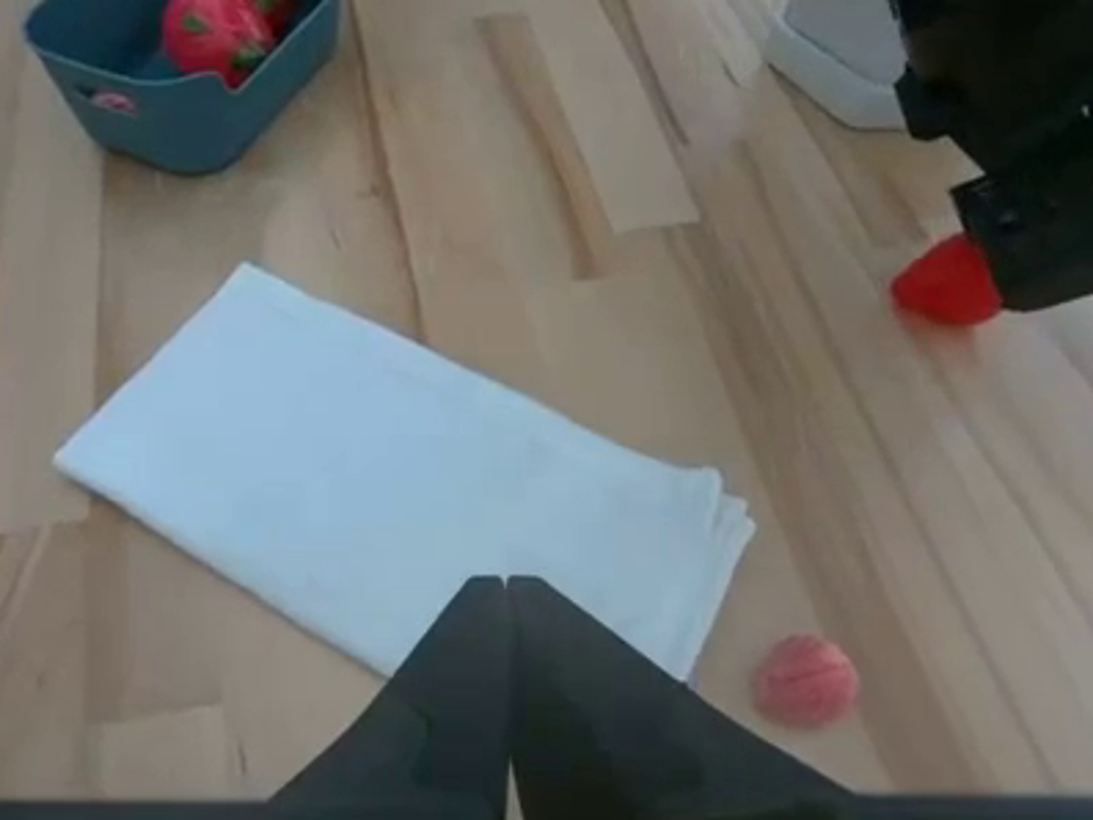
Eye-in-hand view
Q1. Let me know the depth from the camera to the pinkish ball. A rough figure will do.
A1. Around 274 millimeters.

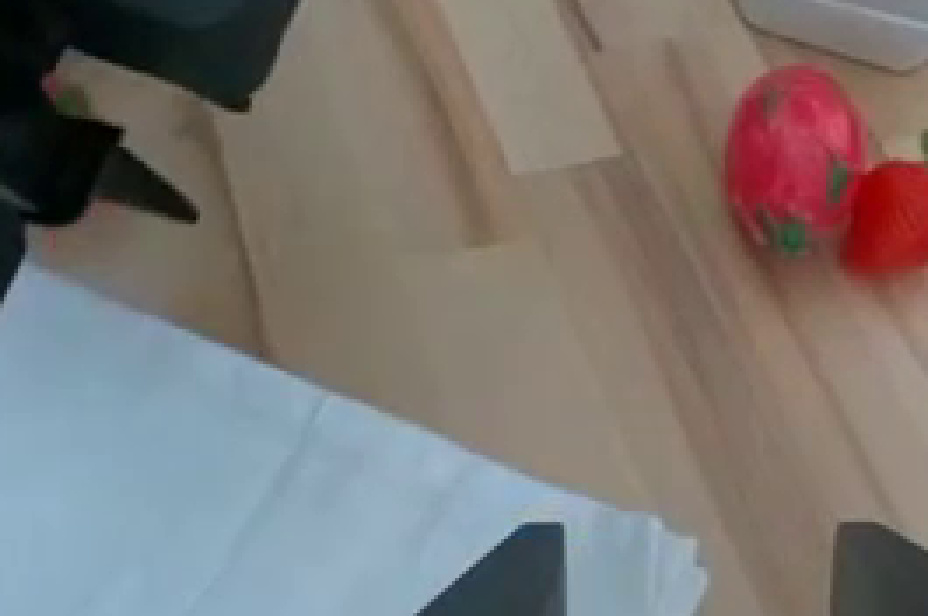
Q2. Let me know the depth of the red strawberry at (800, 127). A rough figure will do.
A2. Around 364 millimeters.

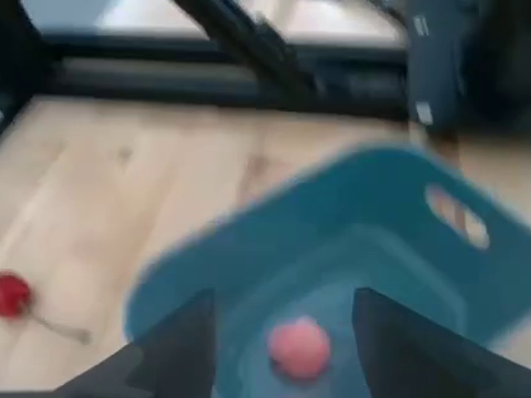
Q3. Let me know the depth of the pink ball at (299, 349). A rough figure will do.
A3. Around 190 millimeters.

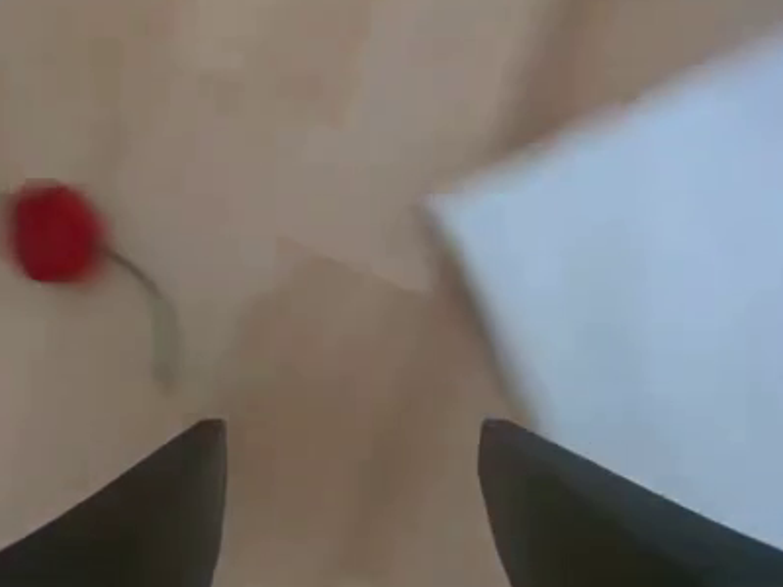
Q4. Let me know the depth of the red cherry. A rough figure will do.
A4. Around 158 millimeters.

